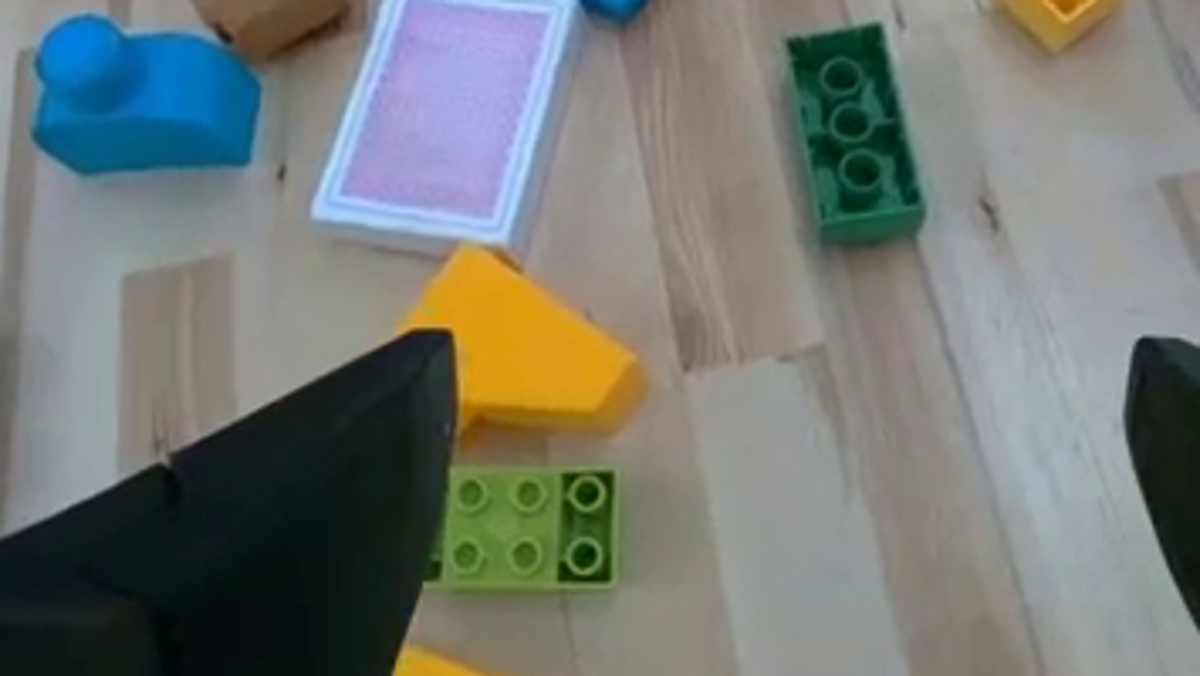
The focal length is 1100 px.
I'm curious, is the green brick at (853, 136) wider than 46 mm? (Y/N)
N.
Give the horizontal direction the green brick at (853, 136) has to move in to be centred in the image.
Left.
